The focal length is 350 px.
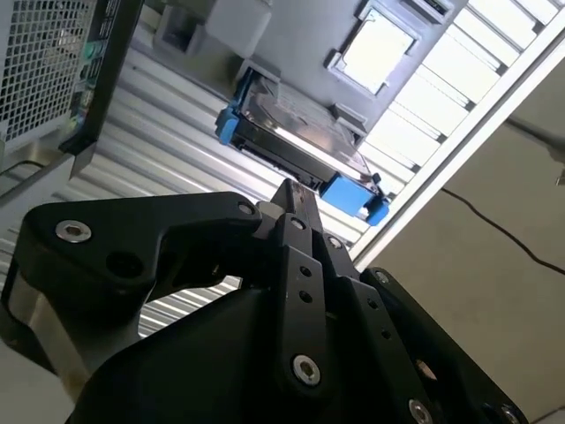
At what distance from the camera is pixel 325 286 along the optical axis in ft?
0.35

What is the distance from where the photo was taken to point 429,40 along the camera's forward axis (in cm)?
30.4

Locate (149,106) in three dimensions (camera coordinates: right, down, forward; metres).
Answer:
(-0.131, -0.104, 0.344)

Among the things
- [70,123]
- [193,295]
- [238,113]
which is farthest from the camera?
[193,295]

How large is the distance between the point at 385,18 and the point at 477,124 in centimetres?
15.1

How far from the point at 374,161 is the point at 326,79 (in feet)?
0.34

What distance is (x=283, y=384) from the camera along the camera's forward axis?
0.193 feet

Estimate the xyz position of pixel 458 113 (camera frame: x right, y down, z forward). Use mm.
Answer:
(177, -98, 347)

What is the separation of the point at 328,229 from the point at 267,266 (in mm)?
324

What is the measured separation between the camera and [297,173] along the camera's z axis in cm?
21.4

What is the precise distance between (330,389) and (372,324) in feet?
0.08

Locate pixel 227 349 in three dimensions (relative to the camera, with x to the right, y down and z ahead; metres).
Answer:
(-0.011, 0.027, 0.068)

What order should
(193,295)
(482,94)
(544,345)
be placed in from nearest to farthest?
(482,94) → (193,295) → (544,345)

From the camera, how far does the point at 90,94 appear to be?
1.018 feet

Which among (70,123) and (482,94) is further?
(482,94)

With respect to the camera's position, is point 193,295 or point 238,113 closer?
point 238,113

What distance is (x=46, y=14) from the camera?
0.20m

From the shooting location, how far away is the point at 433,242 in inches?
54.04

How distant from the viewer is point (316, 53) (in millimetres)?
311

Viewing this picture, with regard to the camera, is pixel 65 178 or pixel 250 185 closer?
pixel 65 178

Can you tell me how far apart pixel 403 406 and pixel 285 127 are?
17.0cm

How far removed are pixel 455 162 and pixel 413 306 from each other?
0.31 m

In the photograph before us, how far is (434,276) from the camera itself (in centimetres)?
147.4
